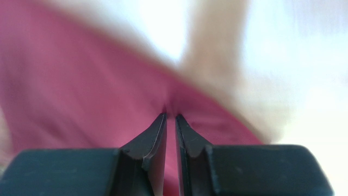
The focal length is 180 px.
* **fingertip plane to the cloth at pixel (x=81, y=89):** 2.5 cm
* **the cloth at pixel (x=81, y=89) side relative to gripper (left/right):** Left
